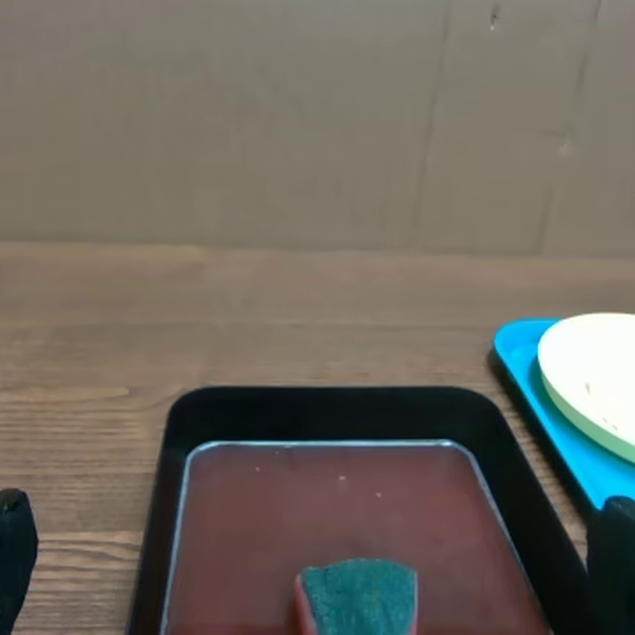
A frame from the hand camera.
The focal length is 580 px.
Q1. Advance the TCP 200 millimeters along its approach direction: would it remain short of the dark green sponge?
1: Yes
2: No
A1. 2

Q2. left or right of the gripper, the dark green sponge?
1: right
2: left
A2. 1

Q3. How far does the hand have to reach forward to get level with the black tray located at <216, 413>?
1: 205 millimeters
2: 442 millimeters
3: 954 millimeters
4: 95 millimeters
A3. 1

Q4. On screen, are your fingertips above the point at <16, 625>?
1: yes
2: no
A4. 1

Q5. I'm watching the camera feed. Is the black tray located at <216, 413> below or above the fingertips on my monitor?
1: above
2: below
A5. 1

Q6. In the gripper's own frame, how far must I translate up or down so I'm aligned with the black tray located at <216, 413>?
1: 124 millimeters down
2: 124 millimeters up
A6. 1

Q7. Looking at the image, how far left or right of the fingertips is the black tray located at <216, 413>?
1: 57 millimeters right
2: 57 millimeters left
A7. 2

